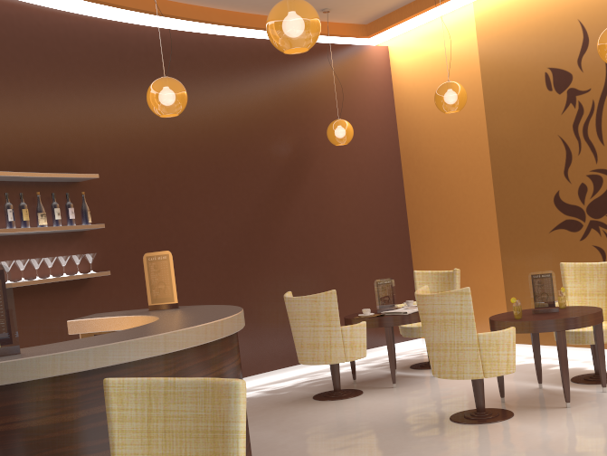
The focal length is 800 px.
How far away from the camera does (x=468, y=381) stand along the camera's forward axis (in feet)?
24.4

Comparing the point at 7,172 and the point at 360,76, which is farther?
the point at 360,76

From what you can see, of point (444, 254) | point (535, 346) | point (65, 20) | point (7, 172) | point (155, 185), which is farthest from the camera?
point (444, 254)

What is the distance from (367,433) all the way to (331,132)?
3.92 metres

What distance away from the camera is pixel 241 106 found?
8852 millimetres

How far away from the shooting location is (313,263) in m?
9.28

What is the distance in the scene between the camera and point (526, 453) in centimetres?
492

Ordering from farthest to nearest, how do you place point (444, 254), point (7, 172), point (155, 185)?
point (444, 254)
point (155, 185)
point (7, 172)

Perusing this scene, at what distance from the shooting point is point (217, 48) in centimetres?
872

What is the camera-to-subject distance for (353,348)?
722 cm

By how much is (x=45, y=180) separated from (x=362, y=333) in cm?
309

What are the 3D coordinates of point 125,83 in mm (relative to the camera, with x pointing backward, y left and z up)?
(-7840, 1726, 1395)

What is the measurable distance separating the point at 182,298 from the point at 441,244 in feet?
10.9

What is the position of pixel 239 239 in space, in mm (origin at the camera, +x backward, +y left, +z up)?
(-8674, 694, -124)

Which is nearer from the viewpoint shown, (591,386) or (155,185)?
(591,386)

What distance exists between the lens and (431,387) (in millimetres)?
7346

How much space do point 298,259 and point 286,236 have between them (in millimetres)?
305

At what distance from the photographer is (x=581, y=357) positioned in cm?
799

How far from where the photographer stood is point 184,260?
816cm

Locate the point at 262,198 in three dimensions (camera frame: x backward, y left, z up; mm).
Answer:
(-8928, 452, 324)

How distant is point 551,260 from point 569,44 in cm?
214

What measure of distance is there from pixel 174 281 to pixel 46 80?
2.59 m

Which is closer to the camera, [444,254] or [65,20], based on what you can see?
[65,20]
